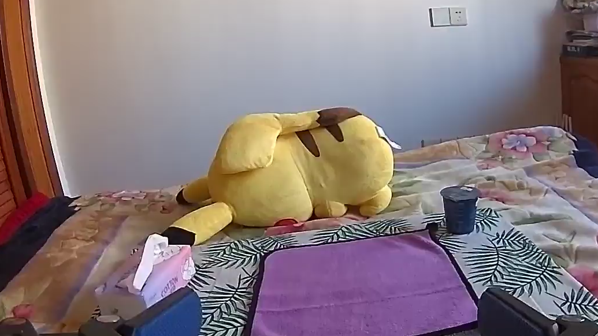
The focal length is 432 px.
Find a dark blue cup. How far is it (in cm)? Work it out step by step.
Pixel: (458, 208)
Edge pixels: (459, 185), (459, 235)
Span in pixels = 235 - 185 = 50 px
True span ~ 8.1 cm
Depth = focal length * true span / span in pixels = 432 * 8.1 / 50 = 70.0 cm
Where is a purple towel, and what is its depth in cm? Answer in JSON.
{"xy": [362, 288], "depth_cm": 55.8}
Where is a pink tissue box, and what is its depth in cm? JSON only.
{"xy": [160, 276], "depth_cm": 53.3}
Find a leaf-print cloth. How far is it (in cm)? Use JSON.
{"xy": [511, 254], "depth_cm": 60.3}
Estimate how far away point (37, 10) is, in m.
1.504
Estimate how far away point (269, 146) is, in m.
0.809
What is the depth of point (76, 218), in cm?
85.2
